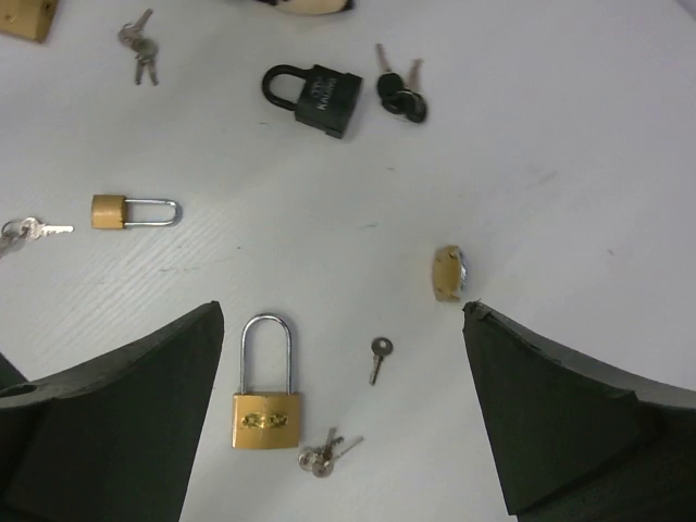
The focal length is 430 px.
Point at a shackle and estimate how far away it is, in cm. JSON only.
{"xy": [255, 320], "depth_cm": 37.6}
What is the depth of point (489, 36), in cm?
41.6
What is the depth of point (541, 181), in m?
0.407
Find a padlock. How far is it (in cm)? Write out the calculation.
Pixel: (266, 419)
Edges: (266, 314), (266, 448)
Span in pixels = 448 - 314 = 134 px
Real span ≈ 11.2 cm
Distance = focal length × real span / span in pixels = 430 × 11.2 / 134 = 35.9 cm
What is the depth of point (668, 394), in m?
0.071
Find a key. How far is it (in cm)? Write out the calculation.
Pixel: (35, 228)
Edges: (22, 228), (73, 228)
Span in pixels = 73 - 22 = 51 px
Real span ≈ 4.3 cm
Distance = focal length × real span / span in pixels = 430 × 4.3 / 51 = 36.3 cm
